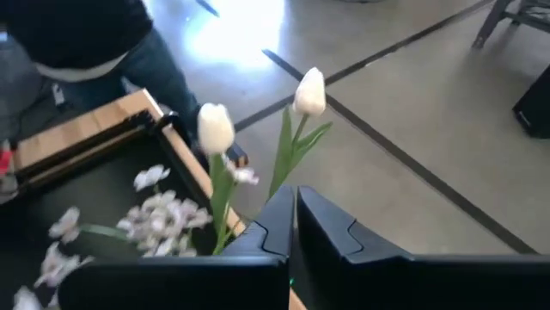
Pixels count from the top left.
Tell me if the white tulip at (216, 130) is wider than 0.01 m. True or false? True.
